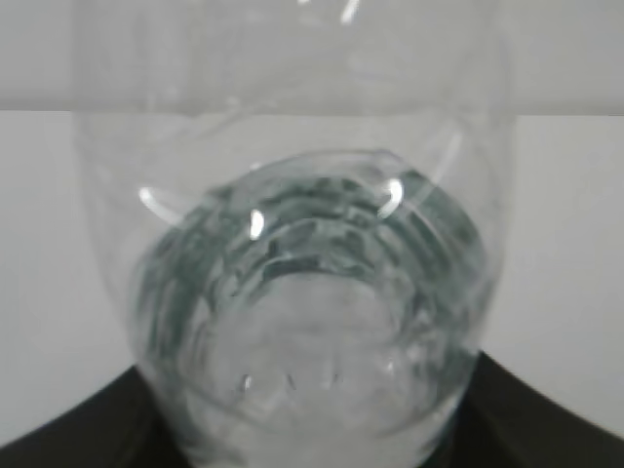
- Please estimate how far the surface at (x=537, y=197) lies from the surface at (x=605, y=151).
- ~74 mm
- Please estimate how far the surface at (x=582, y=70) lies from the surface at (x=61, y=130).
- ~421 mm
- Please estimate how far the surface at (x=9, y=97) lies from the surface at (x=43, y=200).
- ~189 mm
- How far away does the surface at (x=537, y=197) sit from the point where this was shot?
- ~284 mm
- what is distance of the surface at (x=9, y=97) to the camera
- ~455 mm
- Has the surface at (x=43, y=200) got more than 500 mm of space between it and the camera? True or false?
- false
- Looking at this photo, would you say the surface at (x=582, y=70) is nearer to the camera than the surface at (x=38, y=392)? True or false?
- false
